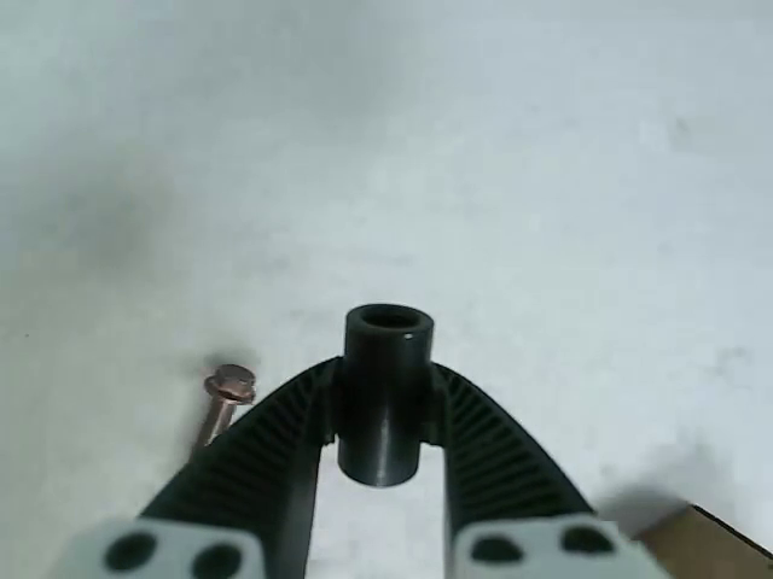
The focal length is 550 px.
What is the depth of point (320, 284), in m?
0.229
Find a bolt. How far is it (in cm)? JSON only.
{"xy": [220, 404], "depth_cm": 21.6}
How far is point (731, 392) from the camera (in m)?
0.268
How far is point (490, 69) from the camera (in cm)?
23.3
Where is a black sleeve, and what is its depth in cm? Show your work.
Pixel: (387, 332)
Opposite edges: (377, 486), (387, 304)
Size in pixels = √((387 − 377)² + (486 − 304)²) = 182 px
True size ≈ 4.2 cm
Depth = focal length × true size / size in pixels = 550 × 4.2 / 182 = 12.7 cm
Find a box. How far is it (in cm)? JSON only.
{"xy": [715, 547], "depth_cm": 24.2}
